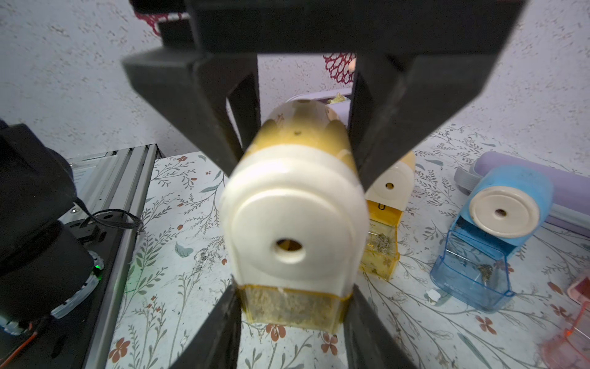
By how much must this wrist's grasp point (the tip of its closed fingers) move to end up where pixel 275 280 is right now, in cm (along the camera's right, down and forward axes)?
(-0.7, -1.7, -2.1)

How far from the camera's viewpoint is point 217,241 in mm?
250

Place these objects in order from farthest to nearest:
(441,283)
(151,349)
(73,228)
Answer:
1. (73,228)
2. (441,283)
3. (151,349)

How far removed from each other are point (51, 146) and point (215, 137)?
0.539 m

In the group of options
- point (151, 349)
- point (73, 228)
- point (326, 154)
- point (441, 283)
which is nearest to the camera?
point (326, 154)

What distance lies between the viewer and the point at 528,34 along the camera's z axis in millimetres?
414

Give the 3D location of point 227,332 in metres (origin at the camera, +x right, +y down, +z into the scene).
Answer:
(-0.025, 0.054, 0.078)

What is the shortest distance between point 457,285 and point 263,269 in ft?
0.705

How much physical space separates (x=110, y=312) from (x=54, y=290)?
0.147 ft

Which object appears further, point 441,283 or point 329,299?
point 441,283

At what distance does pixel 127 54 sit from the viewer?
1.193 ft

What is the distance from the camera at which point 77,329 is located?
0.560 feet

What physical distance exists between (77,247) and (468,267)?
391 mm

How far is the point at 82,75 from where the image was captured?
356mm

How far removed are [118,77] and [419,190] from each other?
1.821ft

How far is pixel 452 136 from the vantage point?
48.2cm

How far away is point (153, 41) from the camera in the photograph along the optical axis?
0.367 m

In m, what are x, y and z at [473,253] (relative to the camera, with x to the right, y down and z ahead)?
(0.209, 0.079, 0.238)

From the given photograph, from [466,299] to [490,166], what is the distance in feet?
0.667

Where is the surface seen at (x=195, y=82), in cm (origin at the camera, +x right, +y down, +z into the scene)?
(-2.5, -2.3, 5.2)

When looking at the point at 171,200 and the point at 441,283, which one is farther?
the point at 171,200

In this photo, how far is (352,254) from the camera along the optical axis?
62mm

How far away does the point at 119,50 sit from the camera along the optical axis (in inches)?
14.03

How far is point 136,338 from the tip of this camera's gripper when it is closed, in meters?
0.170

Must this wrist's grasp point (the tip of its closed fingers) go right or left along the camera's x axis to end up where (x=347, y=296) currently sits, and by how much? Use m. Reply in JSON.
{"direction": "right", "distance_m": 0.021}

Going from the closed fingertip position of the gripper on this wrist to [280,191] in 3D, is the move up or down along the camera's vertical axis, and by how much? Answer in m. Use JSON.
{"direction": "up", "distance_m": 0.048}

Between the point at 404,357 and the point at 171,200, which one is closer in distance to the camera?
the point at 404,357
